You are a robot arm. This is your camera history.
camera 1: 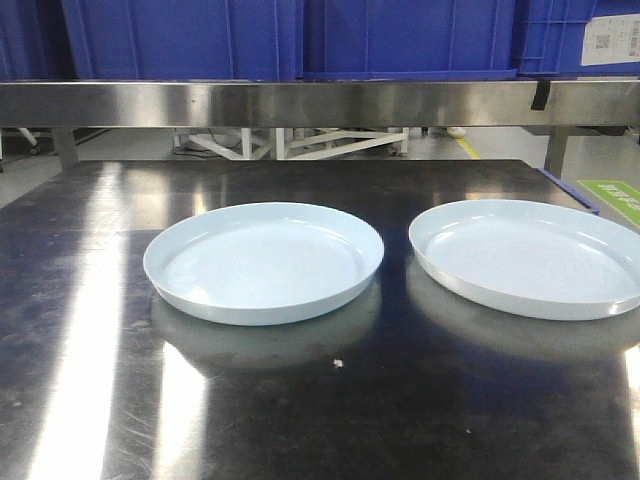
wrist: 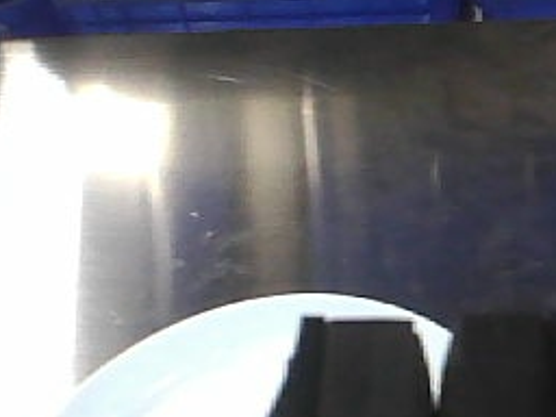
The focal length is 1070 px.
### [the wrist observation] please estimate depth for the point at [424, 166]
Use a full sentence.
The range from the camera to the point at [424, 166] is 48.5 centimeters.

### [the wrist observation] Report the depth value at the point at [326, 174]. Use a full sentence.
The distance from the camera to the point at [326, 174] is 49.3 centimeters.

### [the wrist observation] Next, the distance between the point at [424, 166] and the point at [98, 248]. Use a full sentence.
The Euclidean distance from the point at [424, 166] to the point at [98, 248] measures 14.7 centimeters.

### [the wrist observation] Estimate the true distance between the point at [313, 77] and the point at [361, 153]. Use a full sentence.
The vector from the point at [313, 77] to the point at [361, 153] has a length of 7.0 centimeters.

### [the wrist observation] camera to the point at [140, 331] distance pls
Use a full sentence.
The distance from the camera to the point at [140, 331] comes out to 44.6 centimeters.

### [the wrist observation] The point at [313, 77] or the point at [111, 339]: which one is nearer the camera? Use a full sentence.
For the point at [313, 77] versus the point at [111, 339], closer to the camera is the point at [111, 339].

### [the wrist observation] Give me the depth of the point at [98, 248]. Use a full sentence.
By my estimate, the point at [98, 248] is 48.7 centimeters from the camera.

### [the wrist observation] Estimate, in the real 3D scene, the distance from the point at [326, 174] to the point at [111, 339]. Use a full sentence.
As the crow flies, the point at [326, 174] to the point at [111, 339] is 11.8 centimeters.

